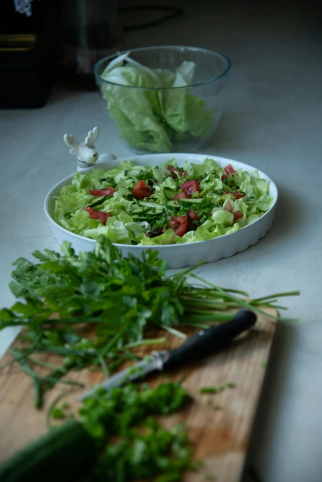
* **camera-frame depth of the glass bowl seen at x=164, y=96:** 134.6 cm
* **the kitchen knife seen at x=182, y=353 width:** 1.7 cm
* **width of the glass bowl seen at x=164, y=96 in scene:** 18.0 cm
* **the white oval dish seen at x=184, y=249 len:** 26.4 cm
